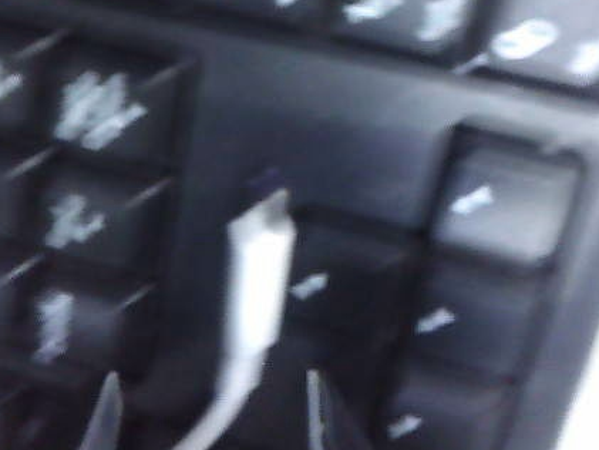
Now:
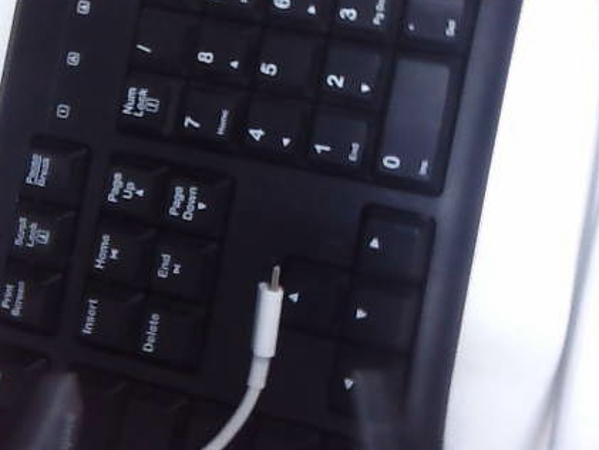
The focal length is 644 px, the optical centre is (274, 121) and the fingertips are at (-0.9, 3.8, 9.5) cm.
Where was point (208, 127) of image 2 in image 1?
out of view
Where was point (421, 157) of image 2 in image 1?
[583, 33]
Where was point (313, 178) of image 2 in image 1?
[346, 68]
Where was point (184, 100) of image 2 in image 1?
out of view
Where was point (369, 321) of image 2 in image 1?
[452, 329]
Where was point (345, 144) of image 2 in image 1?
[413, 2]
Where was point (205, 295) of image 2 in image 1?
[150, 262]
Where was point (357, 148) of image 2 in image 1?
[440, 12]
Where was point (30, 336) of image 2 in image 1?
out of view
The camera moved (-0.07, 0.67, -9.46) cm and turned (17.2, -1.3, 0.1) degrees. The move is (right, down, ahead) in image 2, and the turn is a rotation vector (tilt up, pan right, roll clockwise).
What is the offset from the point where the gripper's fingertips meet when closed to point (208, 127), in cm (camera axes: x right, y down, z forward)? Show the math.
Same point in image 1: out of view, so can't triangulate
Depth: about 18.0 cm
Right of the camera = (x - centre x) * depth / focal length = (208 - 274) * 18.0 / 644 = -1.8 cm
Down from the camera = (y - centre y) * depth / focal length = (127 - 121) * 18.0 / 644 = 0.2 cm
From the fingertips = (right, down, depth) - fingertips = (-1.8, 0.2, 18.0) - (-0.9, 3.8, 9.5) = (-0.9, -3.6, 8.5) cm
Between the fingers? no
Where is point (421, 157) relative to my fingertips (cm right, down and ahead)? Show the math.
Same point in image 1: (583, 33)
Lens distortion: small
Without the rotation = (583, 33) rotated by (-17.2, 1.3, -0.1) degrees = (603, 227)
Disparity in x = 603 - 421 = 182 px
Pixels from centre = 603 - 274 = 329 px
Depth = (focal length * move right - pixels from centre * move ahead) / disparity = (644 * (-0.07) - 329 * (-9.46)) / 182 = (-45.08 - (-3112.34)) / 182 = 3067.26 / 182 = 16.9 cm
Right of the camera = (x - centre x) * depth / focal length = (421 - 274) * 16.9 / 644 = 3.9 cm
Down from the camera = (y - centre y) * depth / focal length = (157 - 121) * 16.9 / 644 = 0.9 cm
From the fingertips = (right, down, depth) - fingertips = (3.9, 0.9, 16.9) - (-0.9, 3.8, 9.5) = (4.8, -2.9, 7.4) cm
Between the fingers? no
